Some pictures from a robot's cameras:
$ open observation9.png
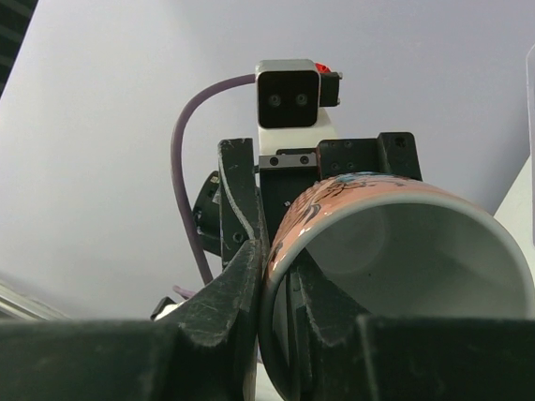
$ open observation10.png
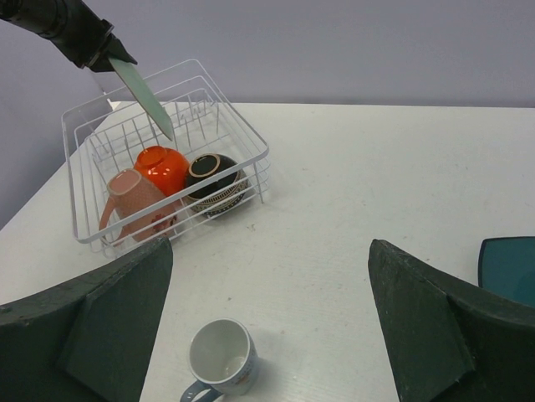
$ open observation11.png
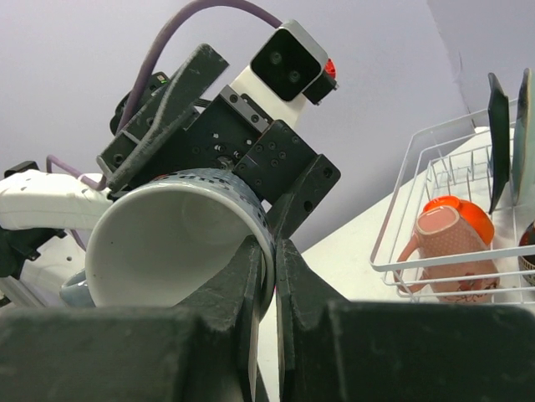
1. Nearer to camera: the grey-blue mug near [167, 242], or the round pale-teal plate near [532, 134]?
grey-blue mug
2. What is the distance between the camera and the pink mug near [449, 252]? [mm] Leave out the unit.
409
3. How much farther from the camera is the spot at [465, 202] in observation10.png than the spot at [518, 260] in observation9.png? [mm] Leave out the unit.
423
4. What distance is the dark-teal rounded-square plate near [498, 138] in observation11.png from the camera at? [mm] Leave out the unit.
462
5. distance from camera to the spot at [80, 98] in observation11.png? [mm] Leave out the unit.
664
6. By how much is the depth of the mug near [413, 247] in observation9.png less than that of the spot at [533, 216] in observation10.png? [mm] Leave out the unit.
329
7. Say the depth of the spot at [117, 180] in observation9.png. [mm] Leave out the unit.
798
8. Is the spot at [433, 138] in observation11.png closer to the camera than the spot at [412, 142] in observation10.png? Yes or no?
no
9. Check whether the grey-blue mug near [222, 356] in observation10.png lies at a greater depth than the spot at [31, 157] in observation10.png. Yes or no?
no
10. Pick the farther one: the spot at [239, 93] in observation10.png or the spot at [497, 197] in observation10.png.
spot at [239, 93] in observation10.png
